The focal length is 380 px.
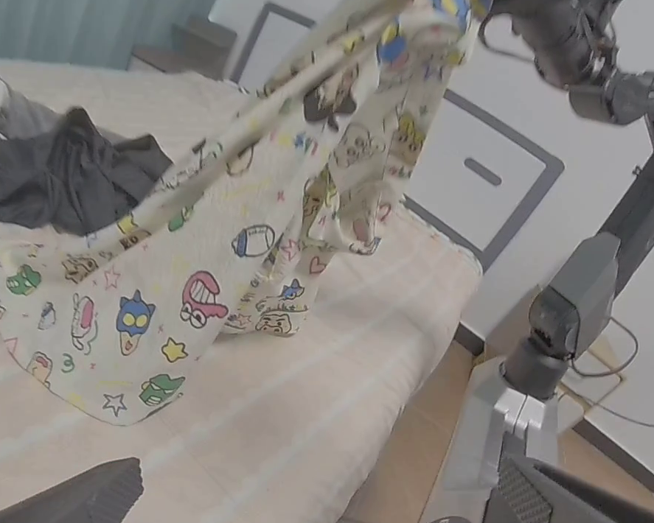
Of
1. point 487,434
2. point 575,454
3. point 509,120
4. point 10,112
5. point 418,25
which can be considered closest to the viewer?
point 418,25

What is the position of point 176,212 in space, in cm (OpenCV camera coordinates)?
(-12.1, -4.0, 29.5)

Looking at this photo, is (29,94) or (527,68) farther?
(527,68)

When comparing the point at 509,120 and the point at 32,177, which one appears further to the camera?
the point at 509,120

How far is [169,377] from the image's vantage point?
1.039 feet

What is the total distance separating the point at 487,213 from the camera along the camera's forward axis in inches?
51.99

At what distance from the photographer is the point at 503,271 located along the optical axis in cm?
139.4

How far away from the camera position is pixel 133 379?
31.9cm

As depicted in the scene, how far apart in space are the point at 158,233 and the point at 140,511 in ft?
0.783

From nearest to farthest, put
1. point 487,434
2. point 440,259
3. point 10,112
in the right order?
1. point 487,434
2. point 10,112
3. point 440,259

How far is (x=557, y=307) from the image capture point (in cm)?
42.2

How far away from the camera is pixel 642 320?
128.7 cm

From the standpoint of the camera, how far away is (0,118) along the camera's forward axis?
46.6 centimetres

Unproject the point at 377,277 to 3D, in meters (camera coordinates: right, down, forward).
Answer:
(0.108, 0.034, 0.823)

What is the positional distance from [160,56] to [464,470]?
2.008m

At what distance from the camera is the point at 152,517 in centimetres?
26.7

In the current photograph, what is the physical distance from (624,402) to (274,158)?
1.911 metres

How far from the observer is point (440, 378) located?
136.6 centimetres

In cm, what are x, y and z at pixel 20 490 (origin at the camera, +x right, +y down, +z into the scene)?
(-24.7, 18.4, 22.3)

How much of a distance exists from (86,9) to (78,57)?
207mm

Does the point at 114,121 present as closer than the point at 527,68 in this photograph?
Yes

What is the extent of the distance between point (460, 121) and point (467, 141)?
0.079 metres

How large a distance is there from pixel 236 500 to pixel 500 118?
4.570ft
